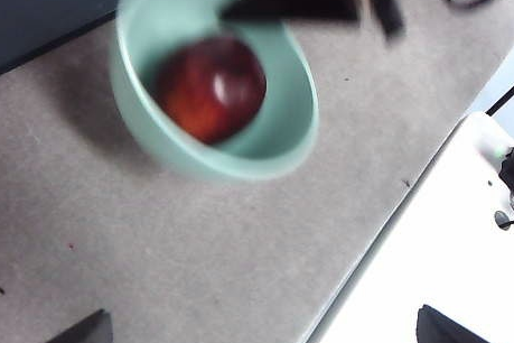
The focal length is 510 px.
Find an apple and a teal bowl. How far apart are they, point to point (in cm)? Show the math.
Apple: at (211, 85), depth ≈ 28.9 cm
Teal bowl: at (171, 2), depth ≈ 29.7 cm
Difference across the image ≈ 5.5 cm
Depth difference = 29.7 - 28.9 = 0.8 cm
Total distance = sqrt(difference across the image^2 + depth difference^2) = sqrt(5.5^2 + 0.8^2) = 5.6 cm
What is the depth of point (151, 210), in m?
0.329
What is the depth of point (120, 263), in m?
0.308
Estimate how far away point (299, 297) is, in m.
0.355
